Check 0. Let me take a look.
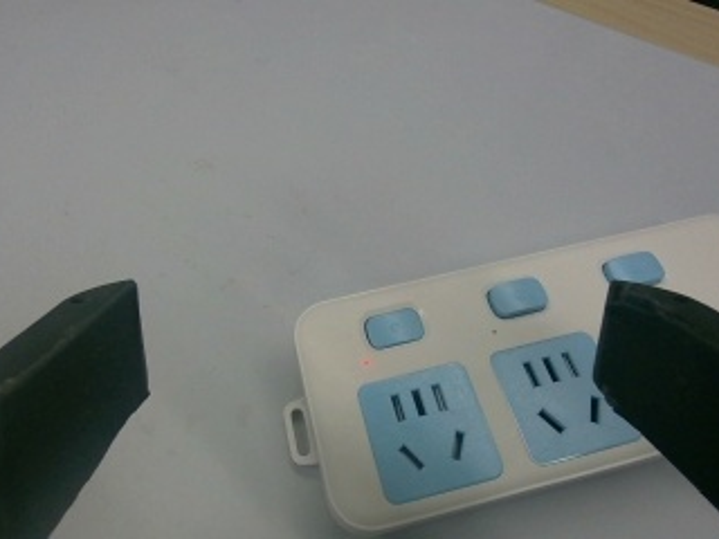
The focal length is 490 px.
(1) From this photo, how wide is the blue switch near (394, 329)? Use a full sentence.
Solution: The physical width of the blue switch near (394, 329) comes out to 1.2 centimeters.
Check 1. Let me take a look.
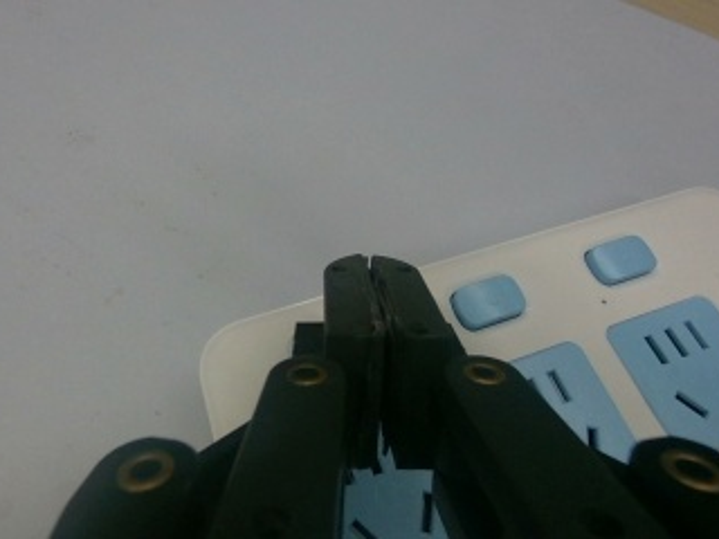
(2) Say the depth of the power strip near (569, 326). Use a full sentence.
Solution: The image puts the power strip near (569, 326) at a depth of 12.4 centimeters.
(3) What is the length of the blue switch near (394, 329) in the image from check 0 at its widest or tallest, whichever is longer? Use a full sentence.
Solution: The length of the blue switch near (394, 329) in the image from check 0 is about 1.8 centimeters.
